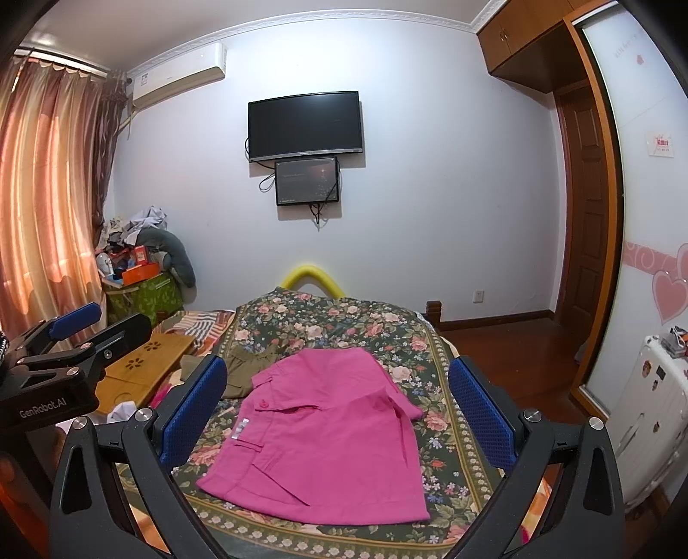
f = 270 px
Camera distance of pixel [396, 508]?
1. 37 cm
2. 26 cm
2. 26 cm
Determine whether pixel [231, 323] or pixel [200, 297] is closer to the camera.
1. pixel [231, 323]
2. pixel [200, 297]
1. pixel [231, 323]
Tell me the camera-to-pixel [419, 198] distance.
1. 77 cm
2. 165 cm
2. 165 cm
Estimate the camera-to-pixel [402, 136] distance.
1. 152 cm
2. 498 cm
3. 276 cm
1. 152 cm
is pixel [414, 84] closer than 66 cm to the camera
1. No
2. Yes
1. No
